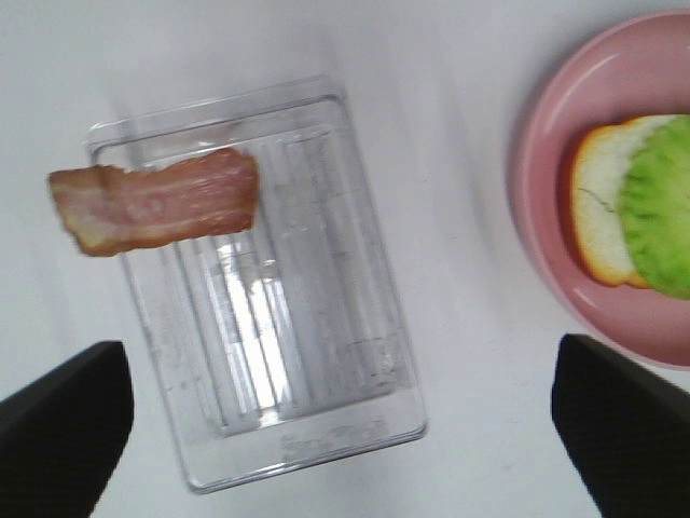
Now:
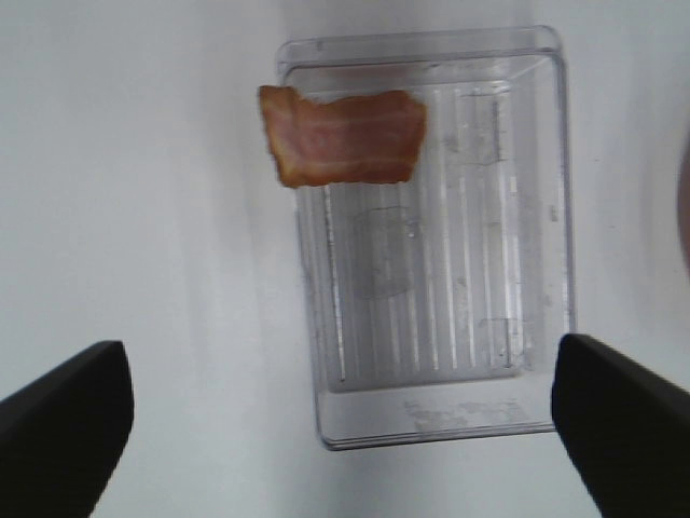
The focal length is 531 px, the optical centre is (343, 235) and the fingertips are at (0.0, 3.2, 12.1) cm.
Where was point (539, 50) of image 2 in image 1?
[323, 97]
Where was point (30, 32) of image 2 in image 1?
out of view
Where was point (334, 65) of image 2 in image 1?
[146, 137]
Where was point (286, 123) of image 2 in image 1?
[92, 199]
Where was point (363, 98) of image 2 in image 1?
[196, 160]
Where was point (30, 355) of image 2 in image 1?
out of view
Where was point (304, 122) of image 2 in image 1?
[131, 192]
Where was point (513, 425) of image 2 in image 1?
[373, 442]
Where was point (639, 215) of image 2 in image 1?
[476, 223]
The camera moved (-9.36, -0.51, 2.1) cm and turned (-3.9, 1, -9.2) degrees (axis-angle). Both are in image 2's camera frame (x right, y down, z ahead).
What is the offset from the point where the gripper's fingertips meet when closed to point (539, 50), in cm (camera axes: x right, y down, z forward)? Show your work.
In image 1: (323, 97)
Lens distortion: small
Corrected for the turn = (323, 97) rotated by (3.9, -1, 9.2) degrees = (339, 56)
Shift in x = 339 - 539 = -200 px
Pixels from centre = 339 - 343 = -4 px
Depth = (focal length * move right - pixels from centre * move ahead) / shift = (531 * (-9.36) - (-4) * 2.1) / (-200) = (-4970.16 - (-8.4)) / (-200) = -4961.76 / (-200) = 24.8 cm
Right of the camera = (x - centre x) * depth / focal length = (539 - 343) * 24.8 / 531 = 9.2 cm
Down from the camera = (y - centre y) * depth / focal length = (50 - 235) * 24.8 / 531 = -8.6 cm
From the fingertips = (right, down, depth) - fingertips = (9.2, -8.6, 24.8) - (0.0, 3.2, 12.1) = (9.2, -11.8, 12.7) cm
Between the fingers? no
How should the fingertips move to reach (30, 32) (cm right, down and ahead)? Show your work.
In image 1: out of view, so can't triangulate
Depth ~ 27.6 cm
Right of the camera ~ -16.1 cm
Down from the camera ~ -10.4 cm
From the fingertips = (right, down, depth) - fingertips = (-16.1, -10.4, 27.6) - (0.0, 3.2, 12.1) = (-16.1, -13.6, 15.5) cm
Between the fingers? no
